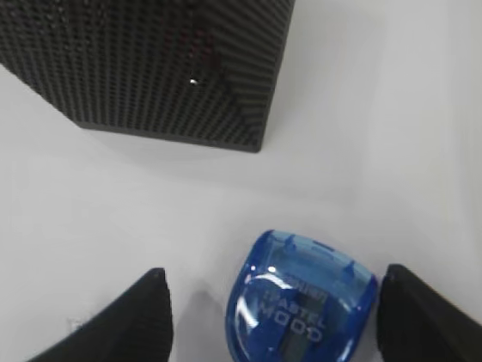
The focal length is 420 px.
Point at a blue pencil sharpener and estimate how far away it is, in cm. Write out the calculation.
Position in the image: (301, 322)
Opposite edges: (231, 291), (356, 343)
Apparent span = √((356 - 231)² + (343 - 291)²) = 135 px
True span ≈ 3.6 cm
Distance from the camera = focal length · true span / apparent span = 420 · 3.6 / 135 = 11.2 cm
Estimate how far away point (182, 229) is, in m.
0.14
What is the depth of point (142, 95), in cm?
12.2
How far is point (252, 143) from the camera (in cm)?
13.9
